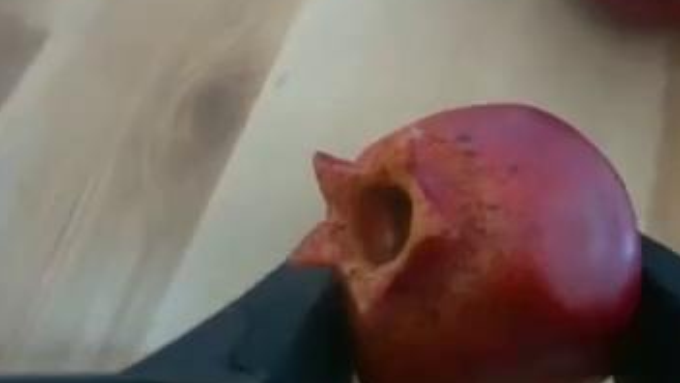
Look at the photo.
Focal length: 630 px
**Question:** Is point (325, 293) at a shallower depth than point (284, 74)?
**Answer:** yep

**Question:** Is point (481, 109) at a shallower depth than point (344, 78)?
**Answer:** yep

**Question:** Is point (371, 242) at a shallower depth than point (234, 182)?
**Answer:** yep

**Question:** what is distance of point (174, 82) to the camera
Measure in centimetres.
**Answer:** About 13.0cm from the camera.

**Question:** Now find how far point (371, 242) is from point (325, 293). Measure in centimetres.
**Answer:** About 1.2cm, straight-line.

